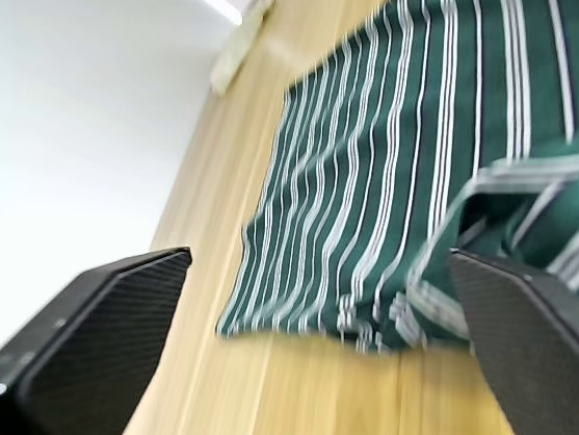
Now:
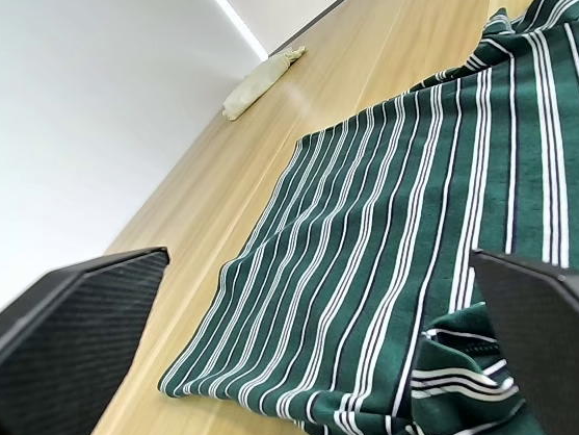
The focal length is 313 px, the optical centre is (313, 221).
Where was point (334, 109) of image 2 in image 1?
[311, 53]
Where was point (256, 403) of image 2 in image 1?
[285, 326]
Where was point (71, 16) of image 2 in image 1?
[47, 33]
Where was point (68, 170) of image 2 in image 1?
[91, 181]
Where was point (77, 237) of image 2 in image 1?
[119, 239]
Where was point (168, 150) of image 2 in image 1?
[174, 140]
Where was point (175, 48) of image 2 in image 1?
[151, 36]
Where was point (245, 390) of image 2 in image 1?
[276, 319]
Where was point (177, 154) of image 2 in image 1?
[183, 142]
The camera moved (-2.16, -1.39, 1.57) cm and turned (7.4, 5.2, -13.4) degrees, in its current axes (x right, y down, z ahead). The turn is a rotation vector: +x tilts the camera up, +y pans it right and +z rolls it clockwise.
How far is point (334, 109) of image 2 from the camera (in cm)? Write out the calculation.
In image 1: (311, 53)
Lens distortion: small
With the camera's turn undone = (311, 53) rotated by (-7.4, -5.2, 13.4) degrees = (316, 102)
Shift in x = 316 - 334 = -18 px
Pixels from centre = 316 - 313 = 3 px
Depth = (focal length * move right - pixels from centre * move ahead) / shift = (313 * (-2.16) - 3 * 1.57) / (-18) = (-676.08 - 4.71) / (-18) = -680.79 / (-18) = 37.8 cm
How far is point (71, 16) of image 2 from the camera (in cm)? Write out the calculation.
In image 1: (47, 33)
Lens distortion: small
With the camera's turn undone = (47, 33) rotated by (-7.4, -5.2, 13.4) degrees = (67, 15)
Shift in x = 67 - 71 = -4 px, too small to triangulate
Estimated depth ≈ 63.2 cm
